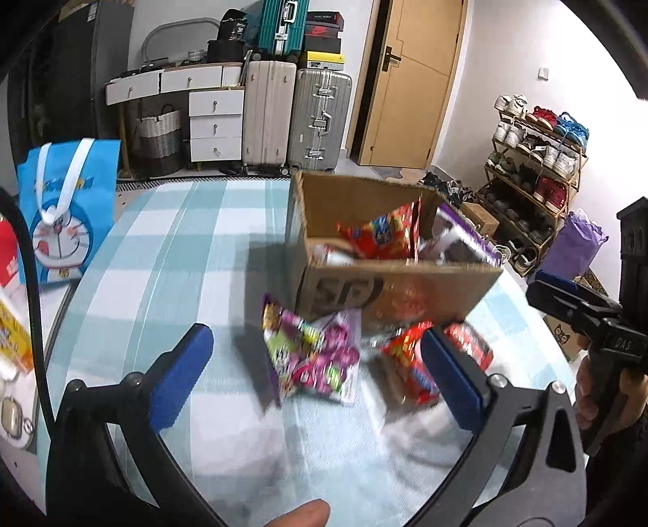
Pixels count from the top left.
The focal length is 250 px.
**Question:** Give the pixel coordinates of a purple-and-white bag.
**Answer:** x=458, y=239

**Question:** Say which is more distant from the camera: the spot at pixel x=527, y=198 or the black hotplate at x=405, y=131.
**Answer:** I can't find the black hotplate in this picture.

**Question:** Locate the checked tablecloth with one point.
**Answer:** x=162, y=264

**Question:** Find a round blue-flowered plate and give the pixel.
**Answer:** No round blue-flowered plate in view, so I can't say.

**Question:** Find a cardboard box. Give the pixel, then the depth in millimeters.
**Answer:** x=389, y=288, 240 millimetres

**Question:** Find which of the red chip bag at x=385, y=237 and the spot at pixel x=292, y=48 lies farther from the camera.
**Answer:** The spot at pixel x=292, y=48

